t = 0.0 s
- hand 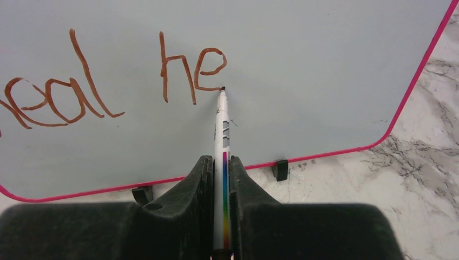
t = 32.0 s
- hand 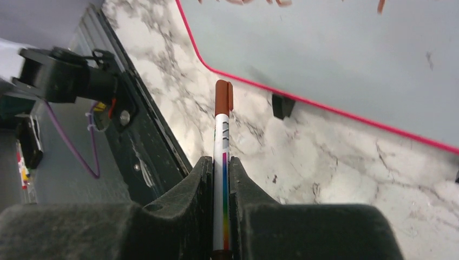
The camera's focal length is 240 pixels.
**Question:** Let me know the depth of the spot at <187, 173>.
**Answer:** 35.1 cm

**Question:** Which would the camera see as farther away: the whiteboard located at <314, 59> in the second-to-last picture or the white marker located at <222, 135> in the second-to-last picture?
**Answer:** the whiteboard

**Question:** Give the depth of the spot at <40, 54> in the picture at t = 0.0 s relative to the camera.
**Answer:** 16.3 cm

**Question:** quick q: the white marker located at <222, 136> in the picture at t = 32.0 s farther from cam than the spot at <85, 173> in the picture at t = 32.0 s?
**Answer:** no

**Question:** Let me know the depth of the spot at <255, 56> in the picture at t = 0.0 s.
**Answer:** 18.6 cm

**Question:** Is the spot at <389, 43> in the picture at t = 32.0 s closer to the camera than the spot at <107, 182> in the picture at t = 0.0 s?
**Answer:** yes

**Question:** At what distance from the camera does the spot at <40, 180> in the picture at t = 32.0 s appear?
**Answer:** 67.0 cm

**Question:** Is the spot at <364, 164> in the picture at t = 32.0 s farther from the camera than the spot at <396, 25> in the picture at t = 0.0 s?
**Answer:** yes

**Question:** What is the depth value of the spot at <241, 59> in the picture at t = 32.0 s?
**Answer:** 25.4 cm

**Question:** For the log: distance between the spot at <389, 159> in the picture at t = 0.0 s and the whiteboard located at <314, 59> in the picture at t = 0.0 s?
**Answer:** 21.1 cm

